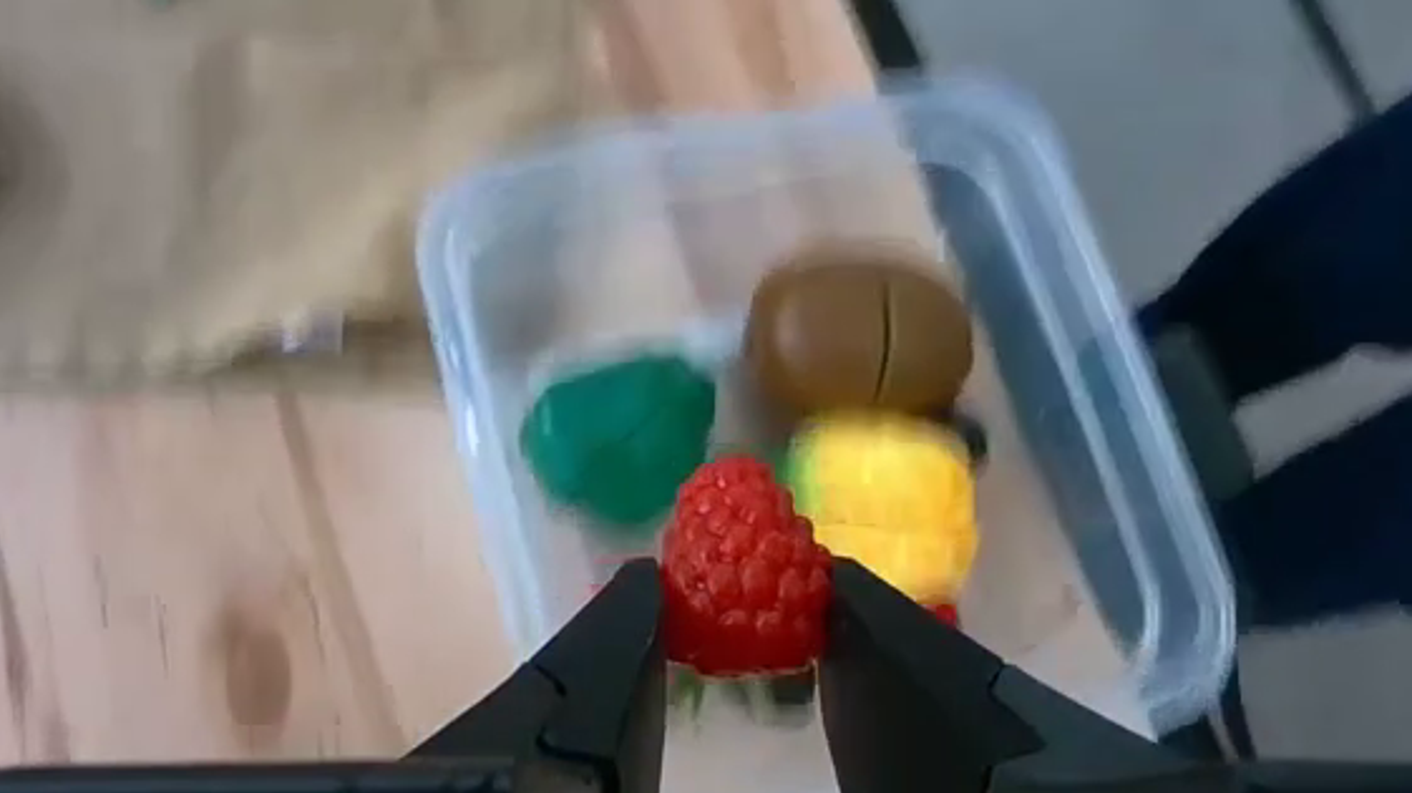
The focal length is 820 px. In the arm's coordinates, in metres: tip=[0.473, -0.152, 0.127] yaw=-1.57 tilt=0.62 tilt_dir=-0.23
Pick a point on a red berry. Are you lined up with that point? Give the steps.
Red berry: at (743, 567)
Spot straight below the gripper: (754, 602)
Error right in the picture ≈ -0.004 m
Error up in the picture ≈ 0.003 m
Picture right, in the arm's axes = (cos(yaw), sin(yaw)) = (cos(-1.57), sin(-1.57)) = (0.001, -1.000)
Picture up, in the arm's axes = (-sin(yaw), cos(yaw)) = (1.000, 0.001)
Move = error right × picture right + error up × picture up = -0.004 × (0.001, -1.000) + 0.003 × (1.000, 0.001) = (0.003, 0.004) m
Goal = tip + move = (0.473, -0.152) + (0.003, 0.004) = (0.476, -0.148) m
Distance to move = √(0.003² + 0.004²) = 0.005 m
Lined up (within 0.02 m)? 0.005 < 0.02, so yes
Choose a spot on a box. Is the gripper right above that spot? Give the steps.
Box: at (1103, 454)
Spot straight below the gripper: (754, 602)
Error right in the picture ≈ 0.120 m
Error up in the picture ≈ 0.048 m
Picture right, in the arm's axes = (cos(yaw), sin(yaw)) = (cos(-1.57), sin(-1.57)) = (0.001, -1.000)
Picture up, in the arm's axes = (-sin(yaw), cos(yaw)) = (1.000, 0.001)
Move = error right × picture right + error up × picture up = 0.120 × (0.001, -1.000) + 0.048 × (1.000, 0.001) = (0.048, -0.120) m
Goal = tip + move = (0.473, -0.152) + (0.048, -0.120) = (0.521, -0.272) m
Distance to move = √(0.048² + (-0.120)²) = 0.129 m
Lined up (within 0.02 m)? 0.129 ≥ 0.02, so no
